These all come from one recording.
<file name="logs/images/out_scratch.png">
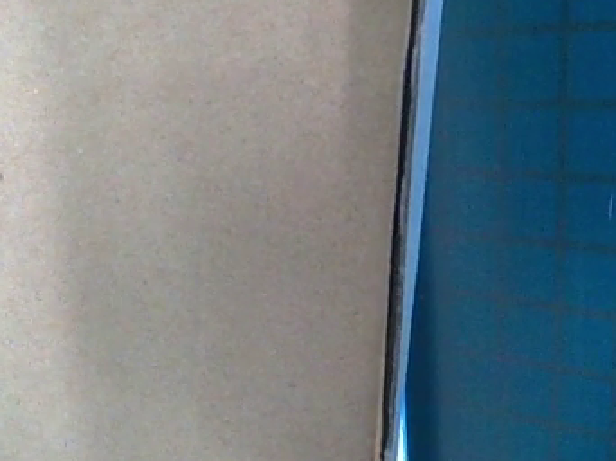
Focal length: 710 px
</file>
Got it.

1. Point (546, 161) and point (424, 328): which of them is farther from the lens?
point (424, 328)
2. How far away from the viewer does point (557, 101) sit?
358 mm
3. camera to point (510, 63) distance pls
368 mm
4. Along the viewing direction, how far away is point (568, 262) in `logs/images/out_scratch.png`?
374 mm
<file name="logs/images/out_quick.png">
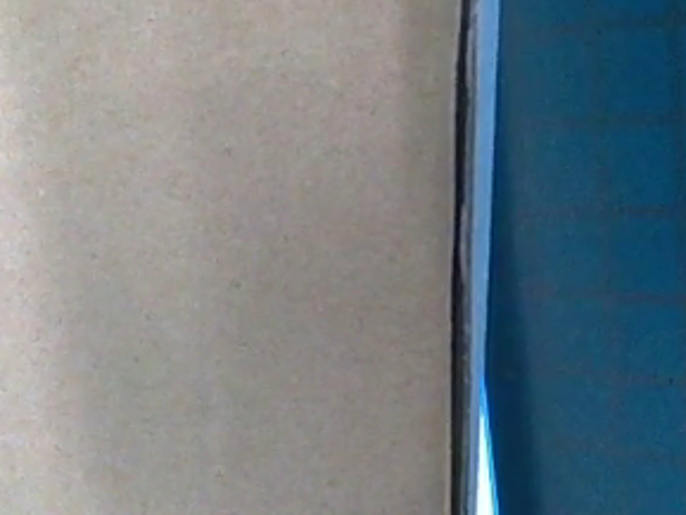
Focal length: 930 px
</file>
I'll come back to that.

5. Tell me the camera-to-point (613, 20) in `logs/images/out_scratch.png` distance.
332 mm
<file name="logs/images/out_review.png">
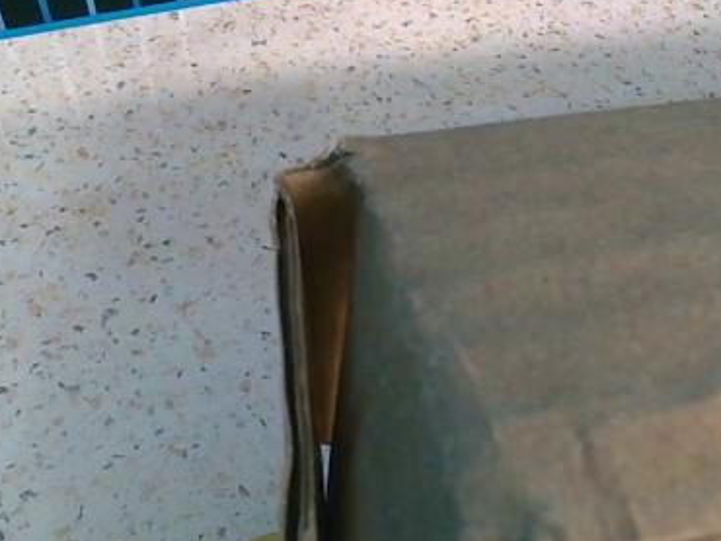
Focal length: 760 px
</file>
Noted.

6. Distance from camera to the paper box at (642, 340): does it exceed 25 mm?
yes
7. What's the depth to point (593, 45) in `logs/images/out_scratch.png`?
340 mm
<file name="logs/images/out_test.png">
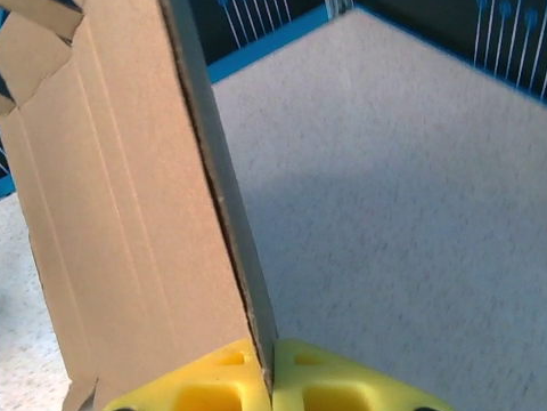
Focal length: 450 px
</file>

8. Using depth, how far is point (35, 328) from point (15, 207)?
244 mm
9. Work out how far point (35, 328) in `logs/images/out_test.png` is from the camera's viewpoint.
515 mm
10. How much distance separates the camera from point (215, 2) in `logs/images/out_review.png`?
314 mm
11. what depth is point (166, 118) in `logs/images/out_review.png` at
275 mm
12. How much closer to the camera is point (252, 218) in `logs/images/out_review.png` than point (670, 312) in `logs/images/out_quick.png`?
123 mm
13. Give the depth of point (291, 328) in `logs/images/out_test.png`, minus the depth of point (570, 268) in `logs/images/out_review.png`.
366 mm
